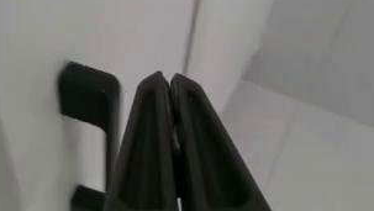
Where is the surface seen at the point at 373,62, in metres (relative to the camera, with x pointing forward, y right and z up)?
(1.127, 0.490, 0.116)

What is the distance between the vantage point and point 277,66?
4.083 ft

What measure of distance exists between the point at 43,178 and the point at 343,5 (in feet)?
3.437

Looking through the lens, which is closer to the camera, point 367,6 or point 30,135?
point 30,135

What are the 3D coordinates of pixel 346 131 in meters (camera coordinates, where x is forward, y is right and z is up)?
(1.128, 0.419, -0.068)

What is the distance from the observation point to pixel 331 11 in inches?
42.27

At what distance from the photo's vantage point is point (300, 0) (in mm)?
1085

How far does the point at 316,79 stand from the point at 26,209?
1172 millimetres

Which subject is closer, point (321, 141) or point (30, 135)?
point (30, 135)

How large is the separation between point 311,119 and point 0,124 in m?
1.110

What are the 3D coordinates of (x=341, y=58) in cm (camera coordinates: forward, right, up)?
(115.4, 41.7, 13.0)

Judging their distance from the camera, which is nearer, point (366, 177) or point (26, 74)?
point (26, 74)

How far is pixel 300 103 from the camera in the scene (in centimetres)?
119.0

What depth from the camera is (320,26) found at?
3.651ft

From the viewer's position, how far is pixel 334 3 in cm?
105.6

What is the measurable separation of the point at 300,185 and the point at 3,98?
0.949 meters

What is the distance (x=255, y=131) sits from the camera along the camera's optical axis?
1.093m

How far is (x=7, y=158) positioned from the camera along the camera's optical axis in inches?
4.66

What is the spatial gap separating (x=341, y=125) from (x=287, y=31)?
29.5 centimetres

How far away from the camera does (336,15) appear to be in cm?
107.6

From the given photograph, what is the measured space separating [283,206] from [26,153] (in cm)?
88.2
